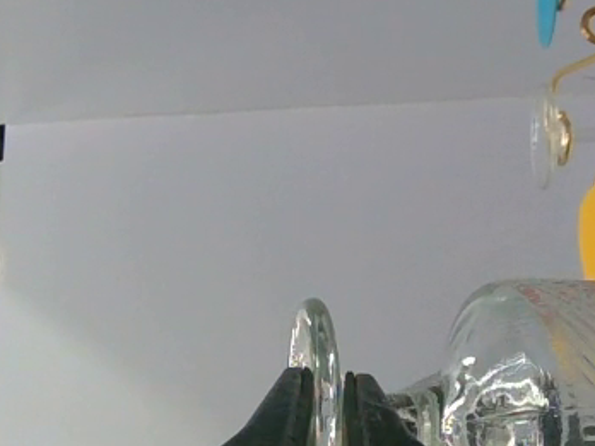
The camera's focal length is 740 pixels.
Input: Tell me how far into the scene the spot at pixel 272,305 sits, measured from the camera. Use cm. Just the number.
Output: 89.9
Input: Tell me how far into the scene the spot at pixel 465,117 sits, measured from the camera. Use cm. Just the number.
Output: 96.1
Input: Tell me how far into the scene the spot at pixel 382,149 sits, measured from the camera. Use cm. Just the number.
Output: 95.7
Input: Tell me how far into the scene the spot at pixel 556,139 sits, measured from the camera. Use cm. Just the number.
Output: 47.3
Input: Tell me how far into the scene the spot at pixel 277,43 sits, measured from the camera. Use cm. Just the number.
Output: 85.7
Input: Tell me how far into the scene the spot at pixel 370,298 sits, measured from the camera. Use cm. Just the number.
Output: 88.9
